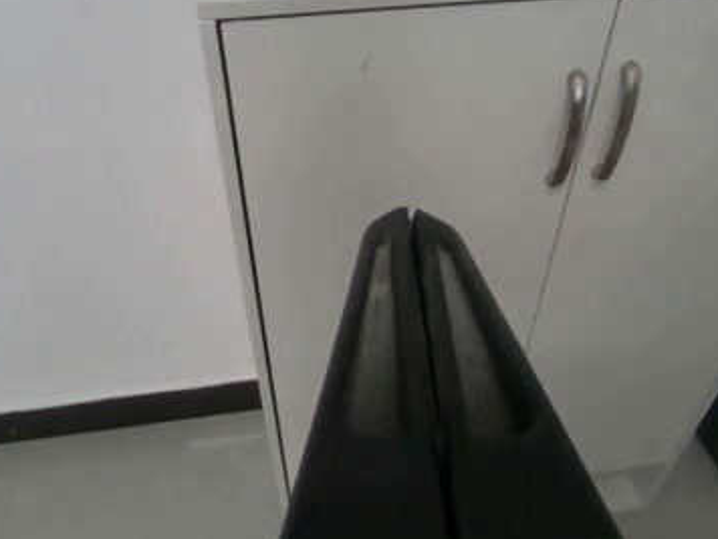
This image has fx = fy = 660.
nearer item, the surface at (216, 77) vs the surface at (247, 451) - the surface at (216, 77)
depth reading for the surface at (614, 269) - 0.590 meters
the surface at (41, 435) or the surface at (602, 152) farther away - the surface at (41, 435)
the surface at (224, 321) distance from the surface at (41, 435) - 0.362 meters
distance the surface at (196, 172) to the surface at (602, 152) - 0.471 meters
lens-to-surface at (224, 321) distance - 0.956 meters
distance from camera to the surface at (196, 172) - 0.777 meters
